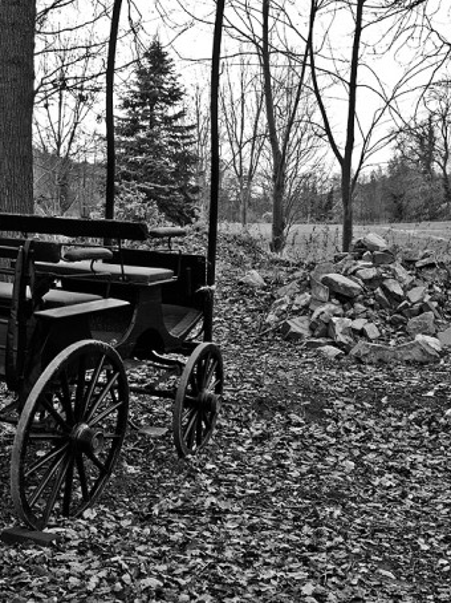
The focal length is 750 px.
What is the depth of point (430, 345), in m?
8.34
